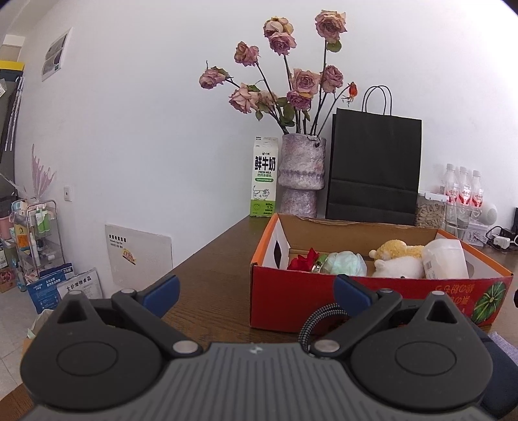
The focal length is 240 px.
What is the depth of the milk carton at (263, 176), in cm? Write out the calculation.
Real span ≈ 6.9 cm
Edges: (252, 176), (276, 177)
Apparent span = √((276 - 252)² + (177 - 176)²) = 24 px
Depth = focal length · real span / apparent span = 240 · 6.9 / 24 = 69.0 cm
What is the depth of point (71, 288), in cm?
95.2
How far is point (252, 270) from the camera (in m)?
0.207
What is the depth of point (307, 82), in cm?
49.1
